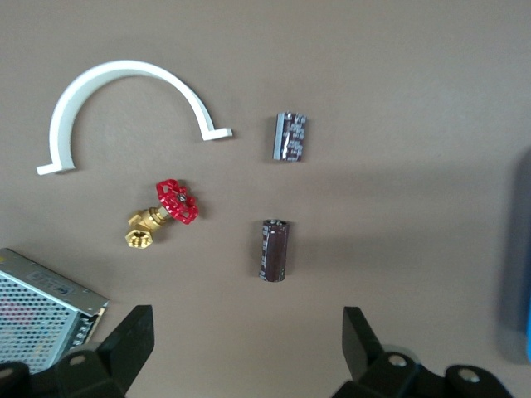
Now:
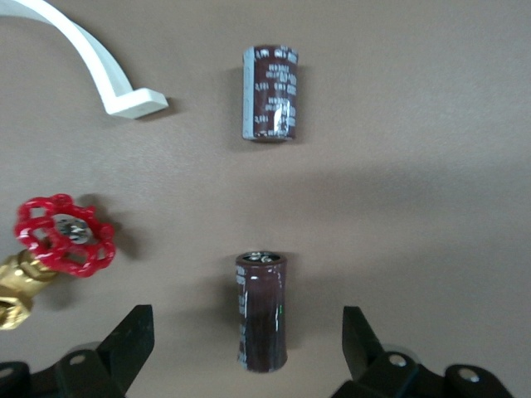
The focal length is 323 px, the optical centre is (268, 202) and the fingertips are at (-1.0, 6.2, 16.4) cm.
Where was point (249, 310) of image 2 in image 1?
[268, 249]
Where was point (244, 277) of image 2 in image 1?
[267, 231]
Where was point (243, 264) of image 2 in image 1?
[267, 224]
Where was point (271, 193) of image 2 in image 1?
[284, 188]
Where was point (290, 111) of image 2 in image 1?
[299, 147]
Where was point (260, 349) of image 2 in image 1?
[273, 270]
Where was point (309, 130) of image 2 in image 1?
[309, 154]
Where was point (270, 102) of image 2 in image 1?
[289, 143]
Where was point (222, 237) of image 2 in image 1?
[255, 209]
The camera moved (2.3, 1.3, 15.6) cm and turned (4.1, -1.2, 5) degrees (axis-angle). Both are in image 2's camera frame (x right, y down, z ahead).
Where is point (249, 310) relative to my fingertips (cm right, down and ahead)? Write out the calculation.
Same point in image 1: (268, 249)
Lens distortion: small
Without the rotation = (268, 249) rotated by (-4.1, 1.2, -5) degrees = (280, 272)
Disparity in y = 272 - 310 = -38 px
Pixels from centre = 272 - 202 = 70 px
Depth = (focal length · move down - pixels from centre · move ahead) / disparity = (323 · 1.3 - 70 · 15.6) / (-38) = (419.9 - 1092) / (-38) = -672.1 / (-38) = 17.7 cm
Right of the camera = (x - centre x) · depth / focal length = (249 - 268) · 17.7 / 323 = -1.0 cm
Down from the camera = (y - centre y) · depth / focal length = (310 - 202) · 17.7 / 323 = 5.9 cm
From the fingertips = (right, down, depth) - fingertips = (-1.0, 5.9, 17.7) - (-1.0, 6.2, 16.4) = (0.0, -0.3, 1.3) cm
If I closed now, would that point be between the fingertips? maybe
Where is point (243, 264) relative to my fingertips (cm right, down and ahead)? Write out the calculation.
Same point in image 1: (267, 224)
Lens distortion: small
Without the rotation = (267, 224) rotated by (-4.1, 1.2, -5) degrees = (277, 247)
Disparity in x = 277 - 243 = 34 px
Pixels from centre = 277 - 268 = 9 px
Depth = (focal length · move right - pixels from centre · move ahead) / disparity = (323 · 2.3 - 9 · 15.6) / 34 = (742.9 - 140.4) / 34 = 602.5 / 34 = 17.7 cm
Right of the camera = (x - centre x) · depth / focal length = (243 - 268) · 17.7 / 323 = -1.4 cm
Down from the camera = (y - centre y) · depth / focal length = (264 - 202) · 17.7 / 323 = 3.4 cm
From the fingertips = (right, down, depth) - fingertips = (-1.4, 3.4, 17.7) - (-1.0, 6.2, 16.4) = (-0.4, -2.8, 1.3) cm
If I closed now, would that point be between the fingertips? no
